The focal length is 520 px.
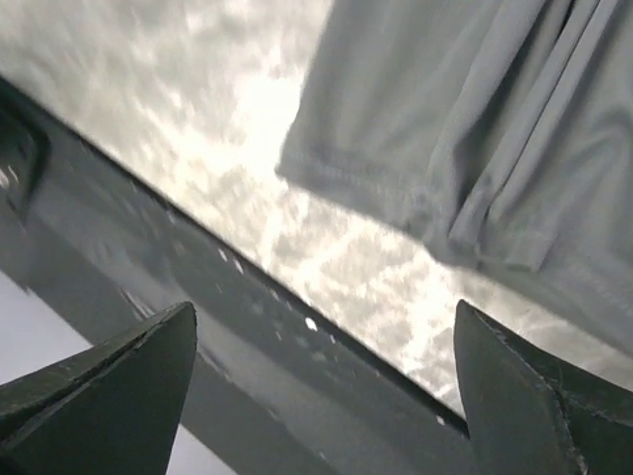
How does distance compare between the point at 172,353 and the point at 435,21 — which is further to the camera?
the point at 435,21

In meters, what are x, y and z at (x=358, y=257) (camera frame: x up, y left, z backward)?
(-0.010, -0.020, -0.247)

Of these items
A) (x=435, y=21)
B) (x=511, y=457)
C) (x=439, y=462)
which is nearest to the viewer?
(x=511, y=457)

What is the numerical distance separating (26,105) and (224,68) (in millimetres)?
165

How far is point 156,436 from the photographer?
4.68 inches

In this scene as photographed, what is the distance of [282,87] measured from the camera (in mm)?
252

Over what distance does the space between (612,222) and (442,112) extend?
0.08 meters

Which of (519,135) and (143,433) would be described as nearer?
(143,433)

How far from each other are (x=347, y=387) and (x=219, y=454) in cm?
10.6

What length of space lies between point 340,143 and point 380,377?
0.12m

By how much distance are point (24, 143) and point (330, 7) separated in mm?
225

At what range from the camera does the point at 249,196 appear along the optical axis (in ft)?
0.89

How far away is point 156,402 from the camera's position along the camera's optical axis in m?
0.12

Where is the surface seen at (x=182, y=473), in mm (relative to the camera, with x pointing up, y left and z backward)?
(-153, 87, -334)

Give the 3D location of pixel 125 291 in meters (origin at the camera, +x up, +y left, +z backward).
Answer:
(-0.034, 0.119, -0.324)

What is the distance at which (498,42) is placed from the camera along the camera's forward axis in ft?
0.62

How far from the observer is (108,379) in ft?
0.31

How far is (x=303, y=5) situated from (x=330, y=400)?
193 millimetres

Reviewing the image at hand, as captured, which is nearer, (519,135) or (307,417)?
(519,135)

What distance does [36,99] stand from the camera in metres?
0.34

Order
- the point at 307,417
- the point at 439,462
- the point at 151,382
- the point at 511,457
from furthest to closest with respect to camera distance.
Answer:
the point at 307,417, the point at 439,462, the point at 151,382, the point at 511,457

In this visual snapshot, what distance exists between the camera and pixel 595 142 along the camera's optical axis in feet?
0.62

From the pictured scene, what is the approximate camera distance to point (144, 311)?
318mm
